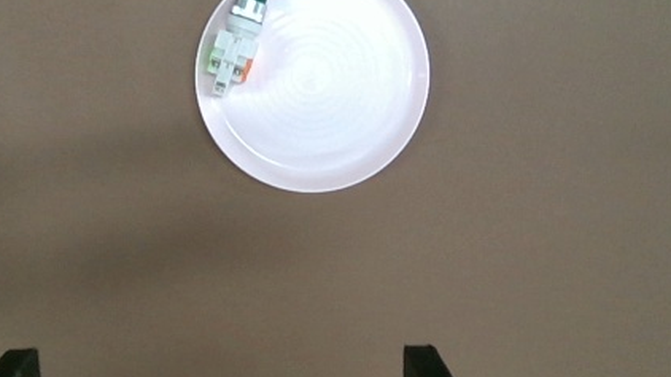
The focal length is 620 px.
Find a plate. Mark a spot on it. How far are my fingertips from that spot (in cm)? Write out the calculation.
Where the fingertips would meet: at (222, 358), depth ~ 16.4 cm
Plate: at (328, 107), depth ~ 50.3 cm
Ahead = object depth - fingertip depth = 50.3 - 16.4 = 33.9 cm
Right of the fingertips ~ 6.4 cm
Down from the fingertips ~ -8.2 cm
Total distance = sqrt(ahead**2 + right**2 + down**2) = sqrt(33.9**2 + 6.4**2 + (-8.2)**2) = 35.5 cm
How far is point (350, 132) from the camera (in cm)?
50.4
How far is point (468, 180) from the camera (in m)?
0.51
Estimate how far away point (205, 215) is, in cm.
52.3
